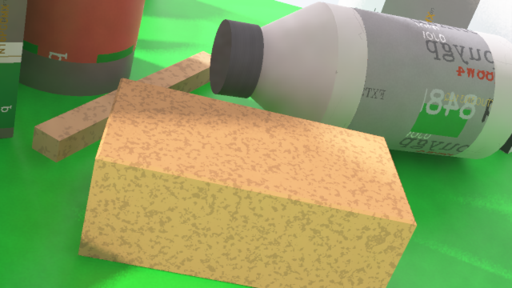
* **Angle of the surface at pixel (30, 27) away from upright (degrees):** 0
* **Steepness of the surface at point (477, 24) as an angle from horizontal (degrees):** 90
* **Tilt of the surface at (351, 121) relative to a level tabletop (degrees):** 78
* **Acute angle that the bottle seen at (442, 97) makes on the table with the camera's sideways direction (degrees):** 13
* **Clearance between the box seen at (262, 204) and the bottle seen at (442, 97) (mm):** 29
